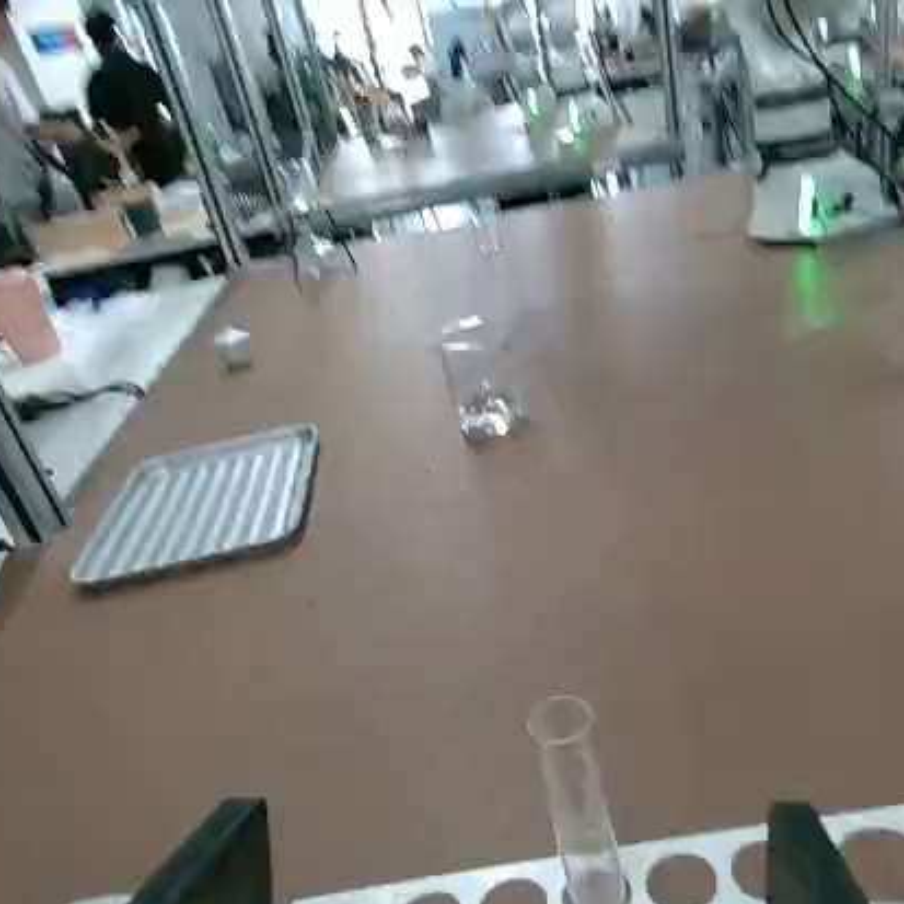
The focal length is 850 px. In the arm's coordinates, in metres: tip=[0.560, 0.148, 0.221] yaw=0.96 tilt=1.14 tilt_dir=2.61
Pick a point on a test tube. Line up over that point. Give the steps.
Test tube: pixel (561, 721)
Spot straight below the gripper: below the picture
Offset right in the picture ≈ -0.006 m
Offset up in the picture ≈ 0.087 m
Picture right, in the arm's axes = (cos(yaw), sin(yaw)) = (cos(0.96), sin(0.96)) = (0.574, 0.819)
Picture up, in the arm's axes = (-sin(yaw), cos(yaw)) = (-0.819, 0.574)
Move = offset right · picture right + offset up · picture up = -0.006 · (0.574, 0.819) + 0.087 · (-0.819, 0.574) = (-0.075, 0.045) m
Target = tip + move = (0.560, 0.148) + (-0.075, 0.045) = (0.485, 0.193) m
Length of the move = √((-0.075)² + 0.045²) = 0.087 m
Already lined up (within 0.02 m)? 0.087 ≥ 0.02, so no
